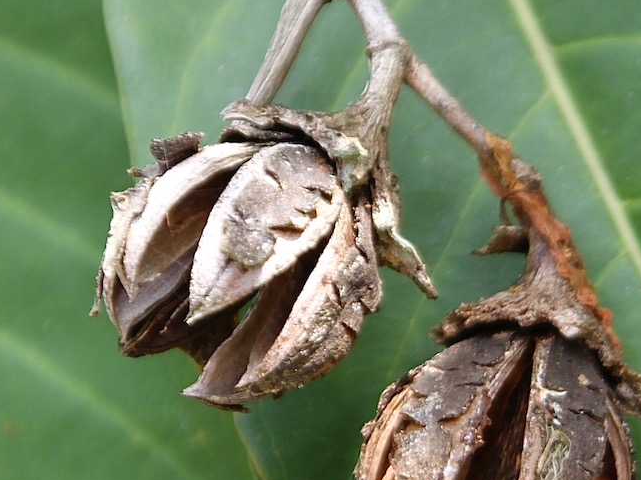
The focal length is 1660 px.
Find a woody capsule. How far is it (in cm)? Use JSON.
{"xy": [514, 434], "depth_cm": 10.9}
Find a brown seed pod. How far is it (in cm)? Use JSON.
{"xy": [254, 252], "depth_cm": 10.1}
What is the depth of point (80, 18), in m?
0.132
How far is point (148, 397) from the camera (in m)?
0.125
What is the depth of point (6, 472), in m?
0.125
